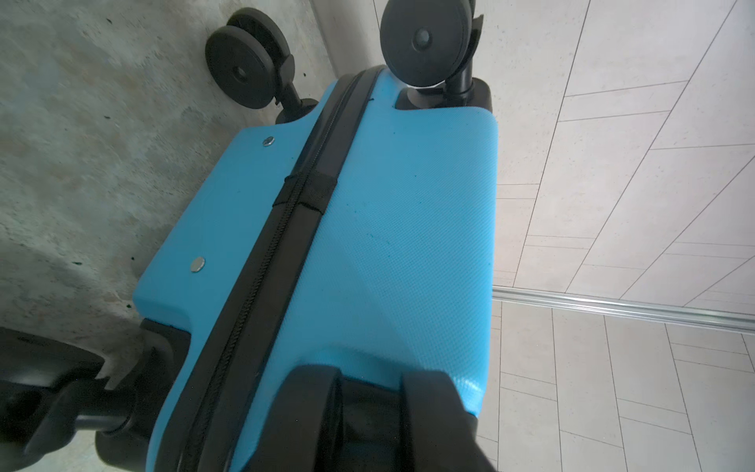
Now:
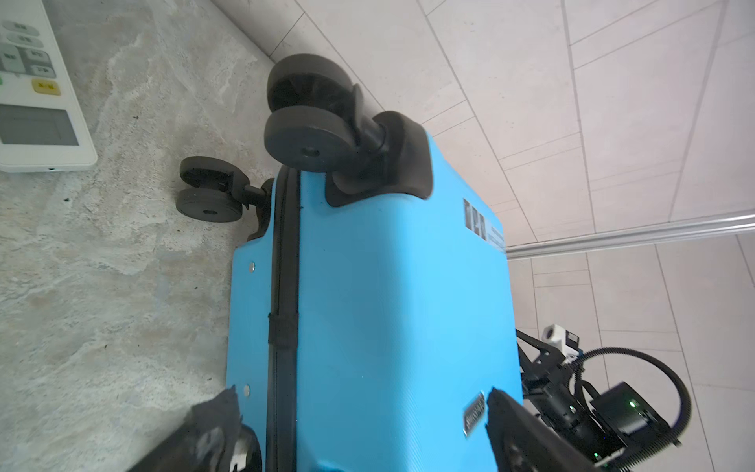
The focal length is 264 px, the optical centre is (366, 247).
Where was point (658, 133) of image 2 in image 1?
[591, 209]
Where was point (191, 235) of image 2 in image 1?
[128, 43]
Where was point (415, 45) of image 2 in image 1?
hidden
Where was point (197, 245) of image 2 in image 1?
[133, 64]
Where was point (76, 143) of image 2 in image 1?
out of view
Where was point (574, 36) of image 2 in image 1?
[571, 90]
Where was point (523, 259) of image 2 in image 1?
hidden
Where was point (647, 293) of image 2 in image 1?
[542, 349]
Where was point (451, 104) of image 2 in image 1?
hidden
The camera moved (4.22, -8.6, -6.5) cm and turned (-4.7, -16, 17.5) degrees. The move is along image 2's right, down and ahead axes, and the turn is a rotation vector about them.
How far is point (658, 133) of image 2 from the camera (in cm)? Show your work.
In image 1: (591, 209)
Lens distortion: small
Corrected for the turn = (591, 209) rotated by (4.7, 16, -17.5) degrees = (735, 61)
Parallax in x = 735 - 658 = 77 px
Pixels from centre = 735 - 366 = 369 px
Depth = (focal length × move right - pixels from centre × move ahead) / parallax = (264 × 4.22 - 369 × (-6.5)) / 77 = (1114.08 - (-2398.5)) / 77 = 3512.58 / 77 = 45.6 cm
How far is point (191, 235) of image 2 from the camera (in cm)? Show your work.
In image 1: (128, 43)
Lens distortion: small, but non-square pixels can throw off triangulation
Estimated depth ≈ 27.4 cm
